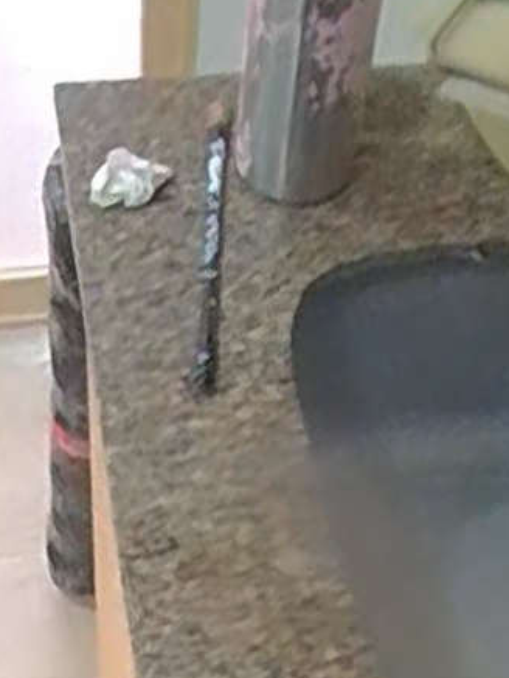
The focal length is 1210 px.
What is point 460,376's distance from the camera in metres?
0.912

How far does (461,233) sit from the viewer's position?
79.4cm

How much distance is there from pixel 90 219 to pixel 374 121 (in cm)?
22.6

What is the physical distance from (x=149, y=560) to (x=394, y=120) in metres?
0.418

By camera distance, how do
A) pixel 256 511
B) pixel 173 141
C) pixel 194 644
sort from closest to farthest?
pixel 194 644 < pixel 256 511 < pixel 173 141

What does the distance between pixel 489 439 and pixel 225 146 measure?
0.304 meters

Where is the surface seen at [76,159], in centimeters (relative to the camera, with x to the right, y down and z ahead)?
(-12.2, -12.3, 83.3)

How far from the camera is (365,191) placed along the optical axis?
0.824 metres

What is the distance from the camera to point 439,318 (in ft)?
2.881

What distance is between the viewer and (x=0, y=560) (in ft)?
5.249

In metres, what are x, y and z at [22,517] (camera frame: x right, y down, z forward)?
(-0.304, 0.234, 1.568)

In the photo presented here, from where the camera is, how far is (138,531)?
598mm

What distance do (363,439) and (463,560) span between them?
4.40 inches

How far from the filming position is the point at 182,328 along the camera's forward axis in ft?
2.316

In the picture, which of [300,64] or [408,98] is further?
[408,98]

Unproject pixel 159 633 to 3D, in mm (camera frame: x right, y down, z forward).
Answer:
(-44, 137, 555)

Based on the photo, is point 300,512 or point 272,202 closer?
point 300,512

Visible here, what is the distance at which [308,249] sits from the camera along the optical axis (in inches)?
30.41

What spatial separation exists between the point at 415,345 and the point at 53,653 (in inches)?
33.46

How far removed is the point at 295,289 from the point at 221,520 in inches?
7.16

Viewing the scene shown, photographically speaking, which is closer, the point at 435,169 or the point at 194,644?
the point at 194,644

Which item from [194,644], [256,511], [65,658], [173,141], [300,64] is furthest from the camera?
[65,658]

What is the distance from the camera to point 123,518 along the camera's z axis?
603mm
